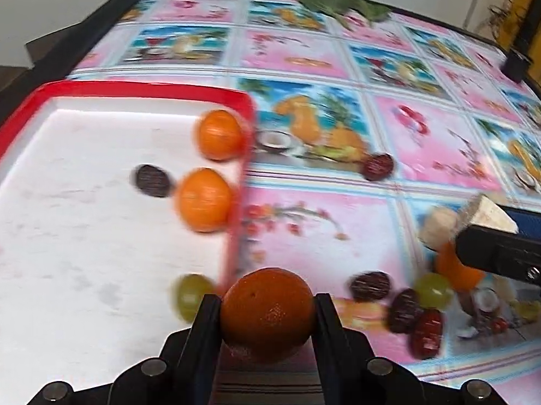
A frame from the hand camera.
**Question:** To increase the gap between the tangerine at (268, 313) and the green grape at (432, 288) by moving only the tangerine at (268, 313), do I sweep it right or left in the image?
**Answer:** Left

**Question:** To increase the gap between the green grape at (432, 288) and the tangerine at (268, 313) by moving only the green grape at (432, 288), do I sweep it right or left in the image?
**Answer:** Right

**Question:** Which of the green grape at (432, 288) or the tangerine at (268, 313) could a straight wire from the camera reach using the shorter length?
**Answer:** The tangerine

